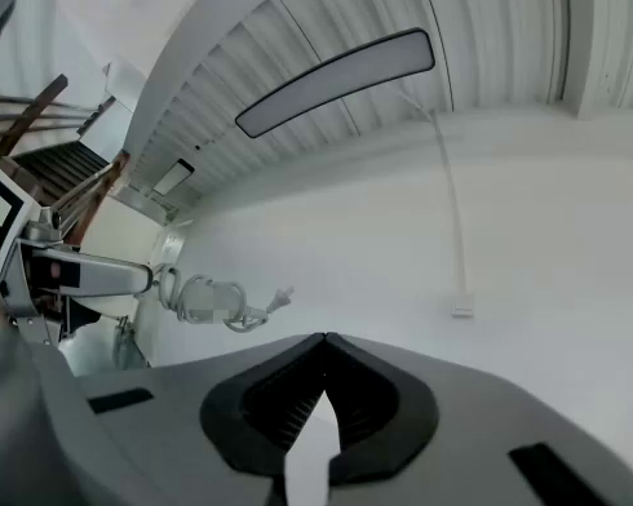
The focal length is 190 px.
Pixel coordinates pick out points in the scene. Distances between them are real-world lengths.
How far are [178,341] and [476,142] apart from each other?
280.5cm

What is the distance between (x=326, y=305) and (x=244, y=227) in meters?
1.111

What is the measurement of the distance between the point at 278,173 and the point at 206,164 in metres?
1.163

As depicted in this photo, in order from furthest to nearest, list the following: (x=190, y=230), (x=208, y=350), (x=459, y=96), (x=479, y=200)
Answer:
(x=190, y=230)
(x=208, y=350)
(x=459, y=96)
(x=479, y=200)

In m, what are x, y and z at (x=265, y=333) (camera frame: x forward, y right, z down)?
(1.073, -0.294, 0.464)

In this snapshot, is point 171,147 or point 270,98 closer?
point 270,98

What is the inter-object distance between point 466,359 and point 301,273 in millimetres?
870

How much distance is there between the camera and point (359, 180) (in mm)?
1129

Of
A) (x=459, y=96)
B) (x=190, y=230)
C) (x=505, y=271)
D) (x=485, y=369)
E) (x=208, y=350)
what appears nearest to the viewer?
(x=485, y=369)

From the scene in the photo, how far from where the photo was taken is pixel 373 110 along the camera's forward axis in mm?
1117

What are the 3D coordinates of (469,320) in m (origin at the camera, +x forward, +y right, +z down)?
(0.573, 0.546, 0.252)

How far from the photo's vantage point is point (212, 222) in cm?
218.2

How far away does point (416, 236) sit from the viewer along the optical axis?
806 millimetres

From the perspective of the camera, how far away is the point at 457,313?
0.600m

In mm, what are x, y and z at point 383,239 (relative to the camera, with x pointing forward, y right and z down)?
(896, 316, -63)

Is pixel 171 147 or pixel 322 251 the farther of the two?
pixel 171 147

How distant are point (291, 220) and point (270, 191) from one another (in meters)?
0.507

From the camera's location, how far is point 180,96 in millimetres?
1233

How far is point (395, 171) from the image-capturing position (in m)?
1.003

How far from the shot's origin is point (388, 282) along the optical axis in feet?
2.647

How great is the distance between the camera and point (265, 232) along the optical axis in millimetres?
1454

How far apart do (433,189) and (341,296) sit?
2.266 feet

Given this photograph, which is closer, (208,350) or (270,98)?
(270,98)
